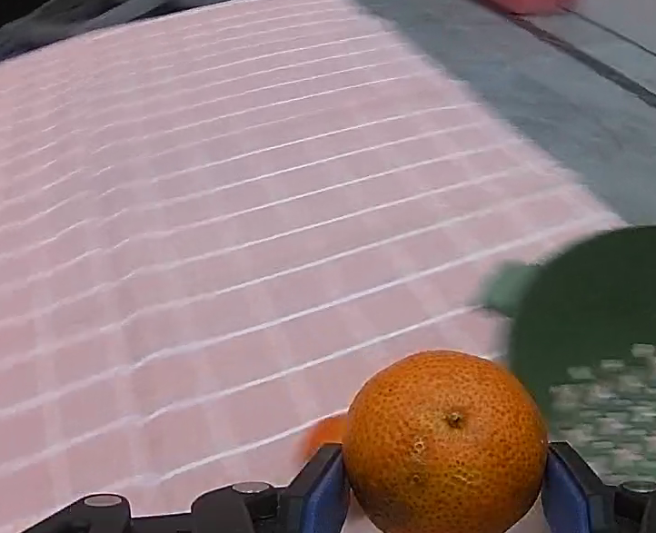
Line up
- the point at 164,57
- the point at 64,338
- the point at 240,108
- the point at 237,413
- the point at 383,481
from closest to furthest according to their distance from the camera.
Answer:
the point at 383,481, the point at 237,413, the point at 64,338, the point at 240,108, the point at 164,57

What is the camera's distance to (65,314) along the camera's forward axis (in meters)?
0.419

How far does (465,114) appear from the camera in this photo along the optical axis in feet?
1.887

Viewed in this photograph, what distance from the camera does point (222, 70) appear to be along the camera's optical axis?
0.683 metres

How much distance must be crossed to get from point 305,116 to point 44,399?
1.116 ft

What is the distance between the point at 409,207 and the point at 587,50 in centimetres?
144.4

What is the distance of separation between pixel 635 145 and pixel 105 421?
1241mm

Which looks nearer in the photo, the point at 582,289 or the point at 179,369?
the point at 582,289

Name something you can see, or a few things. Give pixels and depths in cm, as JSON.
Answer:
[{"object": "pink checked tablecloth", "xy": [132, 238], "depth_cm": 47.4}, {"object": "green perforated bowl", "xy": [631, 283], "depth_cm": 31.3}]

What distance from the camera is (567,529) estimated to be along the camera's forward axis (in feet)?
0.356

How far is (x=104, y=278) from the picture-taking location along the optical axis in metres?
0.443

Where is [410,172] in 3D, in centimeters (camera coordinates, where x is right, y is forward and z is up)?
(6.2, 51.1, 7.2)

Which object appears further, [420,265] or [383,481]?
[420,265]

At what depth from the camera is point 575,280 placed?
12.10 inches

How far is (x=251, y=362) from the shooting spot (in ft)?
1.239

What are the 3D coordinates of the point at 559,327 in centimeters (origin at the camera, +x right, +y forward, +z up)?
(11.2, 31.2, -2.9)

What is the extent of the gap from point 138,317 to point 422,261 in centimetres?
18.5

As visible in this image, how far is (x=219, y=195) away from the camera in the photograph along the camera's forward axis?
0.505 m
